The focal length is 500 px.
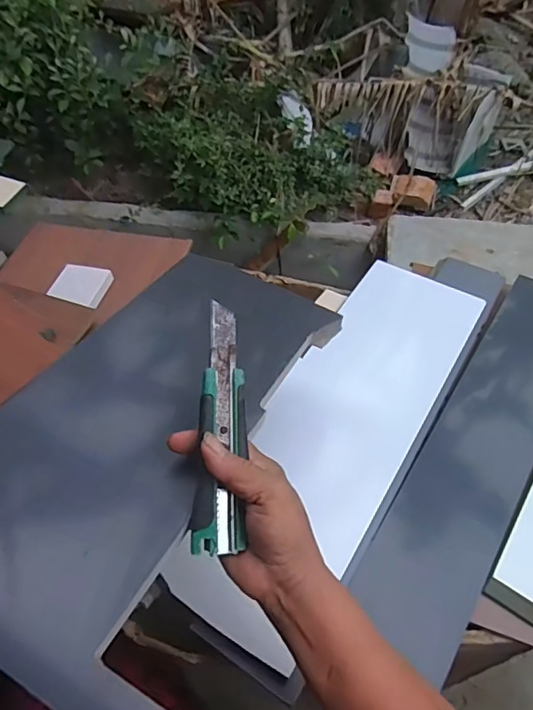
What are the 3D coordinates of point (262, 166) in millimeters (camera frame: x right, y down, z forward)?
(-14, -609, 1629)

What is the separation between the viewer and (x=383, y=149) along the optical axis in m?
1.92

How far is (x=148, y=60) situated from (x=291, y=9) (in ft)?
2.92

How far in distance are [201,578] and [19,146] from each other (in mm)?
1689

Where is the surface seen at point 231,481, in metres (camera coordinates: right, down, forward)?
(-0.022, 0.081, 0.323)

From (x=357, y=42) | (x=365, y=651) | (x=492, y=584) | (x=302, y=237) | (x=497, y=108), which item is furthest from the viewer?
(x=357, y=42)

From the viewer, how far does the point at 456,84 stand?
1.85 meters

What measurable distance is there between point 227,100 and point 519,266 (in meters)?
1.11

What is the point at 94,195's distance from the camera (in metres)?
1.90

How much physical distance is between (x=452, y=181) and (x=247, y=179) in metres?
0.86

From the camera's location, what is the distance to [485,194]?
1919 mm

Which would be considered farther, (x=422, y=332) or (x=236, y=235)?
(x=236, y=235)

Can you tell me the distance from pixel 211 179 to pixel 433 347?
1174 millimetres

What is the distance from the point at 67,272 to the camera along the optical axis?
72.1cm

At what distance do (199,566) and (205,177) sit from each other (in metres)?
1.36

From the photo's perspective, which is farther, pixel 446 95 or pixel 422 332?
pixel 446 95

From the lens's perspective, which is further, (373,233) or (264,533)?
(373,233)

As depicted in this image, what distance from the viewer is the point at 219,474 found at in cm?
32.4

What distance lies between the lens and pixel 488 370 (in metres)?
0.59

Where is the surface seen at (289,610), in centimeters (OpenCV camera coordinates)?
(1.4, 16.1, 31.8)

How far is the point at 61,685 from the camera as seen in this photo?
0.28 meters

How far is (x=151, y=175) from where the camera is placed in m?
1.81

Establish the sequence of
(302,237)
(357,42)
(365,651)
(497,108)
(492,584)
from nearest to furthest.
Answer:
(365,651) < (492,584) < (302,237) < (497,108) < (357,42)
